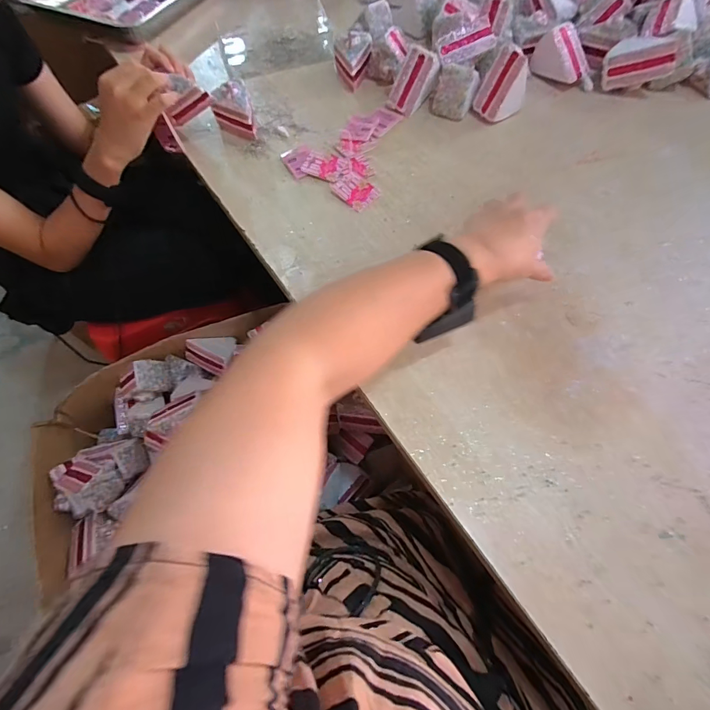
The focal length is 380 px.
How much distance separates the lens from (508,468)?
0.39 m

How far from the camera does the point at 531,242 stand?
369mm

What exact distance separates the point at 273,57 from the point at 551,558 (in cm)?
91.0

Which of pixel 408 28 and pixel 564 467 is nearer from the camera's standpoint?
pixel 564 467

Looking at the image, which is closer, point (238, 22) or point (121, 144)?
point (121, 144)

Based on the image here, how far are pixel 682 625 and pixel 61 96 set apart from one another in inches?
43.12

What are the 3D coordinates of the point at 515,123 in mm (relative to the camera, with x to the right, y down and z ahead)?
(252, -365, 600)

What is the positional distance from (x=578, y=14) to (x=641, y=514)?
0.80 metres

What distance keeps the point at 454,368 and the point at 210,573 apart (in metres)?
0.34

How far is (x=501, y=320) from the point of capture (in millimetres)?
452

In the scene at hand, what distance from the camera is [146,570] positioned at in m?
0.13

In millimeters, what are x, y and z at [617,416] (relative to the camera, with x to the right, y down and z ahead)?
(268, 62, 404)

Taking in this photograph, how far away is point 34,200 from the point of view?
0.60m

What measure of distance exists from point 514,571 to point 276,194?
54.3cm

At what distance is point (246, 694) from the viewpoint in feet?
0.40

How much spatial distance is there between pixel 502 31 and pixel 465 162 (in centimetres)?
26.3

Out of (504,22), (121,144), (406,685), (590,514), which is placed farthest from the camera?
(504,22)

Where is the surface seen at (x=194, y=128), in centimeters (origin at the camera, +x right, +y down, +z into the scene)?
(-27.3, -38.4, 63.0)

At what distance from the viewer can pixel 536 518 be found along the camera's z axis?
0.37 meters

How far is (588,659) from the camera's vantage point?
32.0 cm

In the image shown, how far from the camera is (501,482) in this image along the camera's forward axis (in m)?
0.38

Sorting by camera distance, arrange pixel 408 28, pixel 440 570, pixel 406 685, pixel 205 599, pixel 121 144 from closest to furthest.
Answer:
pixel 205 599, pixel 406 685, pixel 440 570, pixel 121 144, pixel 408 28
